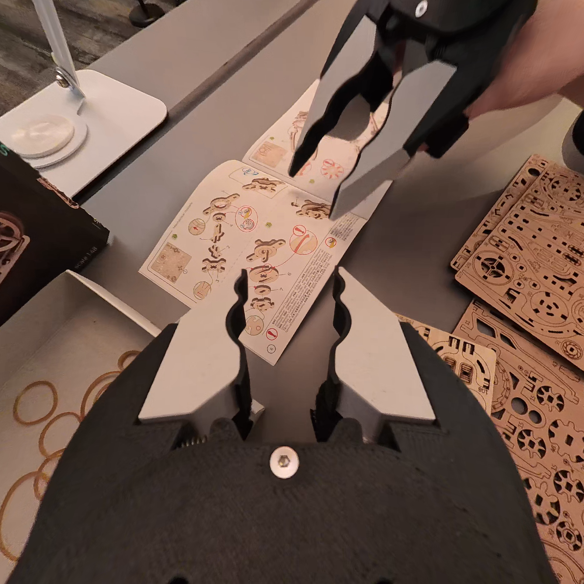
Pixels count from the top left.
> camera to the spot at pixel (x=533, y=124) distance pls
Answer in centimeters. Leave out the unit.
25.6
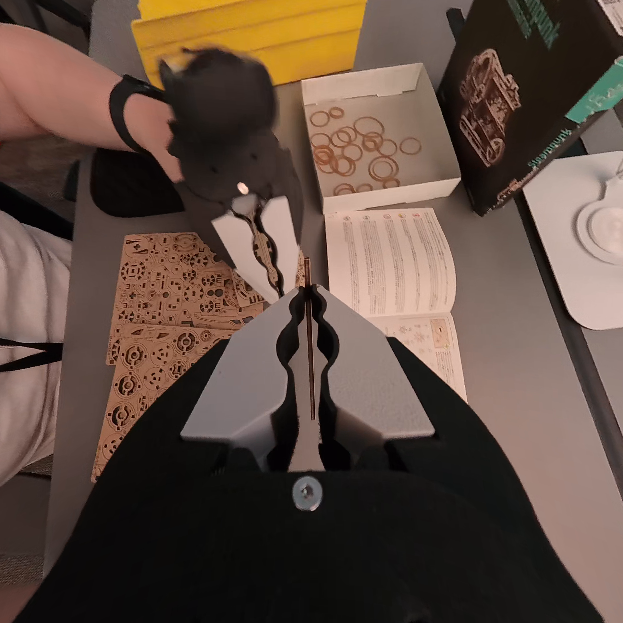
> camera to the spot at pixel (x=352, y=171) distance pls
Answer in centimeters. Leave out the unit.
35.4
